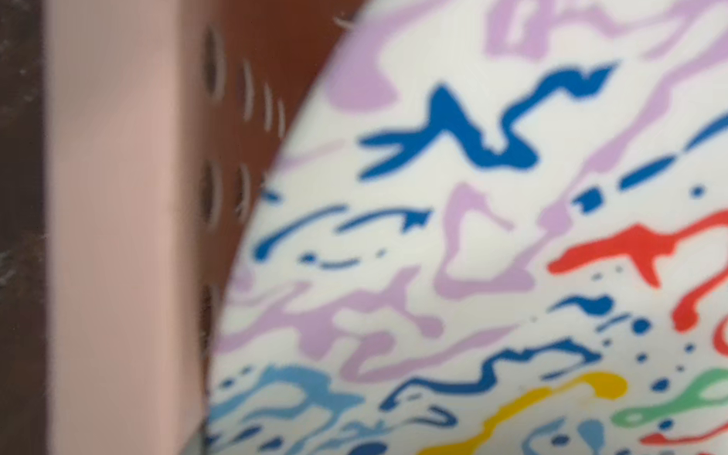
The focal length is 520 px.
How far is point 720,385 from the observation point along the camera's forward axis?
65 millimetres

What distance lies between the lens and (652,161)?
49 millimetres

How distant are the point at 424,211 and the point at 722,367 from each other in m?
0.05

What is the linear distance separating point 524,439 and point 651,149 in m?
0.04

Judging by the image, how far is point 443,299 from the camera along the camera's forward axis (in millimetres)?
60

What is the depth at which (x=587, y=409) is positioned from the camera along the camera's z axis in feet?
0.23

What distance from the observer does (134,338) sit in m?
0.06

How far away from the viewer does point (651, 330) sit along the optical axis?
61mm

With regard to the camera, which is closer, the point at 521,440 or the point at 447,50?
the point at 447,50

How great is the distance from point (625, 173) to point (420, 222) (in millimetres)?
22

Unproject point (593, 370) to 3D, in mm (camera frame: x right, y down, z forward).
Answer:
(31, 18, 65)

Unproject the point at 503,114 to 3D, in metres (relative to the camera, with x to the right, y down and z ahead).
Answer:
(0.014, -0.010, 0.048)

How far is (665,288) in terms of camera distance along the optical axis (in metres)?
0.06

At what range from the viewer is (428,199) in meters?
0.05

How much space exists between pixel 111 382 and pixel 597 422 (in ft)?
0.20

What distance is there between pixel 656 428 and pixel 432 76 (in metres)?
0.06

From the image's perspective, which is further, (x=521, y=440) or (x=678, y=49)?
(x=521, y=440)

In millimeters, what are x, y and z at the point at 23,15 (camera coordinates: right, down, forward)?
(-74, -45, 135)

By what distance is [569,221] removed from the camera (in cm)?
5.4
